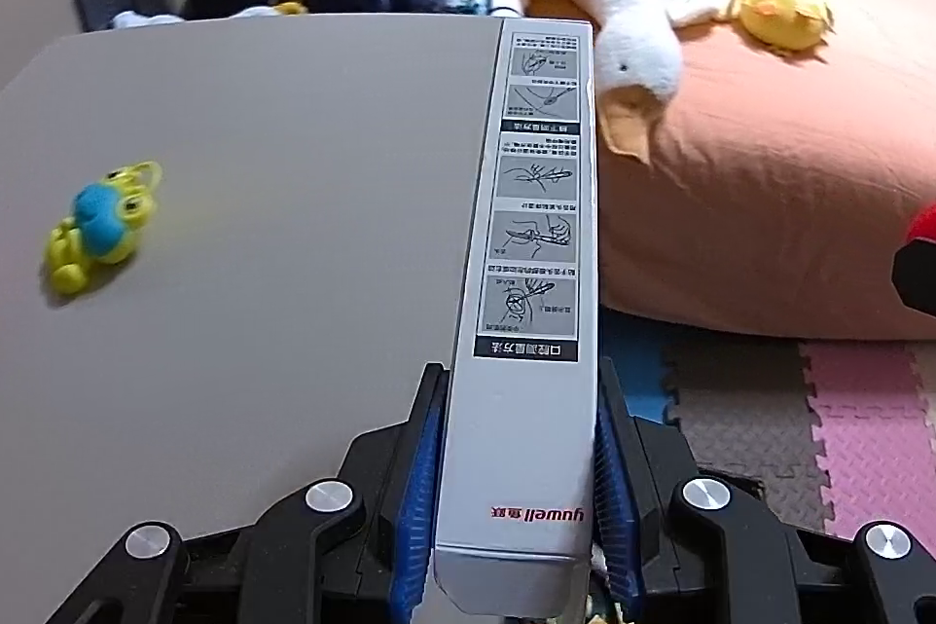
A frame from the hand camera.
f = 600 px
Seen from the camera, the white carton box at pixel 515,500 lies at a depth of 90 millimeters.
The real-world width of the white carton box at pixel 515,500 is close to 25 millimeters.
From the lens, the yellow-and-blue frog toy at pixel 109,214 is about 242 millimeters away.
